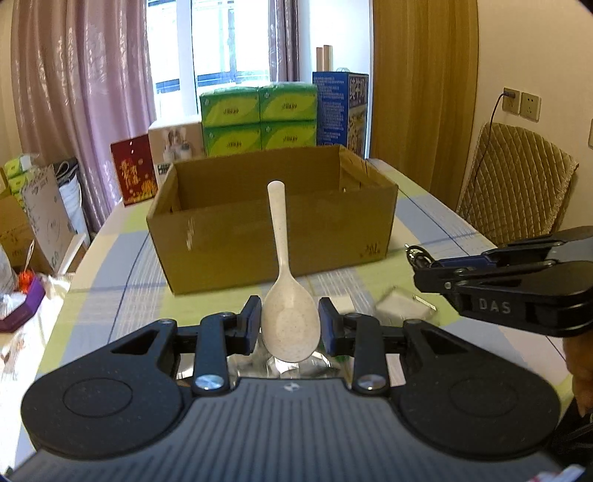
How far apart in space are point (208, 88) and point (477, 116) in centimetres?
146.9

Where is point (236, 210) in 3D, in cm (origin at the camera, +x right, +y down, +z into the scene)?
(-6.4, -2.9, 31.5)

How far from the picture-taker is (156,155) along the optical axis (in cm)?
56.7

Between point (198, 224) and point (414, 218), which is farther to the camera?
point (414, 218)

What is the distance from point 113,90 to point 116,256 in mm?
1265

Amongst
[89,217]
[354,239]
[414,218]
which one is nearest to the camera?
[354,239]

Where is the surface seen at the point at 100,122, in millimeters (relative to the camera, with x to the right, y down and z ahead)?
(-1071, -631, 1179)

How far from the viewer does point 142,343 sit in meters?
0.08

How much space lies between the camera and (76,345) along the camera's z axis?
267 mm

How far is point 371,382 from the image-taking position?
6.0 centimetres

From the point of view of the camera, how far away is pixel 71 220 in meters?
1.14

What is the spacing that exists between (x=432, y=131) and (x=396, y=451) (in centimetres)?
102.2

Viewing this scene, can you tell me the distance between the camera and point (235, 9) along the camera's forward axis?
1.24 m

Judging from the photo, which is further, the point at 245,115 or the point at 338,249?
the point at 245,115

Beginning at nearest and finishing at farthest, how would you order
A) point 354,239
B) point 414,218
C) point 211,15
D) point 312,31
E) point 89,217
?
point 354,239 → point 414,218 → point 312,31 → point 211,15 → point 89,217

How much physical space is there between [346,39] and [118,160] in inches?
32.14

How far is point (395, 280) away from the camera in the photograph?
38.3 centimetres

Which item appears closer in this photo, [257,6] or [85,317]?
[85,317]

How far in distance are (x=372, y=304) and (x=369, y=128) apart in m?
0.63

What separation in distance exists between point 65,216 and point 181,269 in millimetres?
1214

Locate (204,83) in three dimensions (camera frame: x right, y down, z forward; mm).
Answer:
(-540, -936, 1459)

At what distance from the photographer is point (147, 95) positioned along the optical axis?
1197 mm

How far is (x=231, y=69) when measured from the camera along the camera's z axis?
145.8 centimetres
